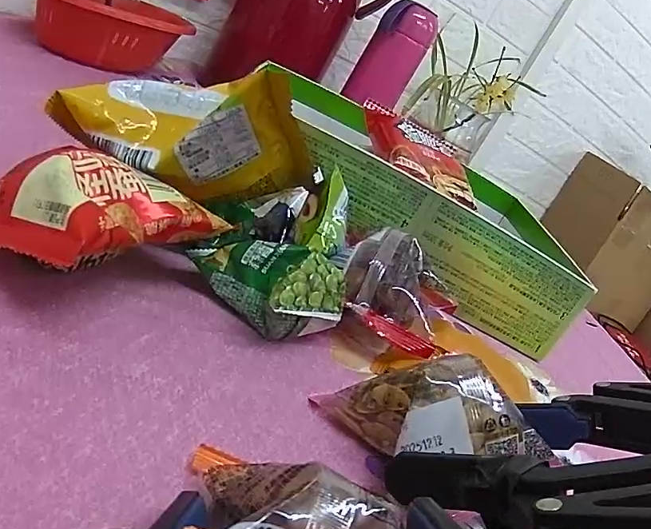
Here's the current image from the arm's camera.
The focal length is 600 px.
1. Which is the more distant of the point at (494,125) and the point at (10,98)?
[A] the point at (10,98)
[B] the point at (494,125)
[B]
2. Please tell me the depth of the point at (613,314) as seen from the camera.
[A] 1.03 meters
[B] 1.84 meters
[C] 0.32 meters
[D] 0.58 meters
[A]
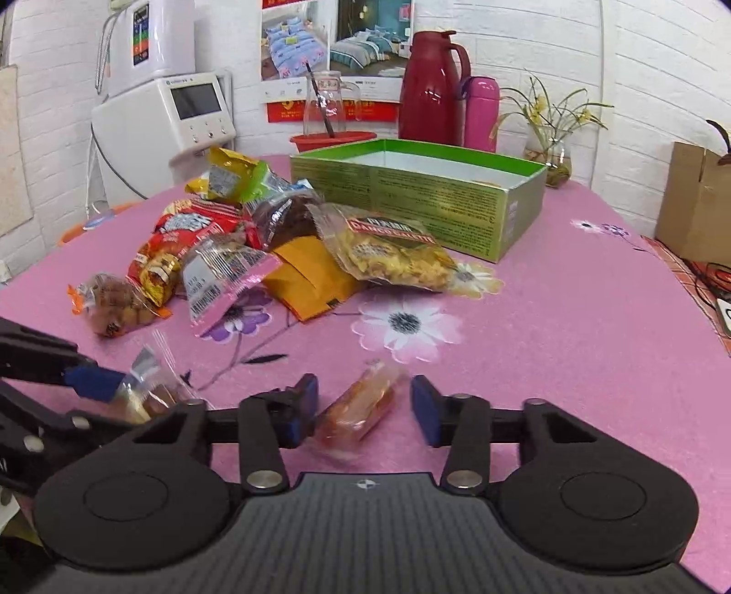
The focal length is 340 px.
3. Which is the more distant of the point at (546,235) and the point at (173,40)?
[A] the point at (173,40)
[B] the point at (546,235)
[A]
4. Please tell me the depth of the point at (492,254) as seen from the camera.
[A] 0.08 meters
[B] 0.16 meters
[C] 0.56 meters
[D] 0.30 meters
[D]
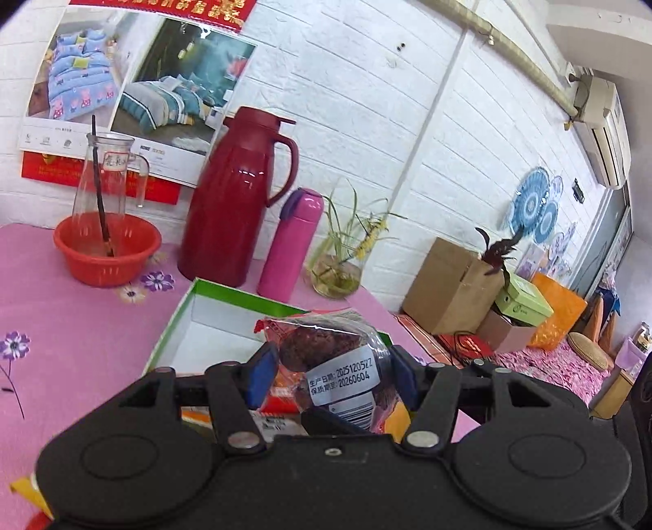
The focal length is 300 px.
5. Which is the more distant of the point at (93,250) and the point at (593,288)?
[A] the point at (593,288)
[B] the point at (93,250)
[A]
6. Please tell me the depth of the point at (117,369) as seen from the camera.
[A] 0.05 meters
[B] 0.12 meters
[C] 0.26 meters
[C]
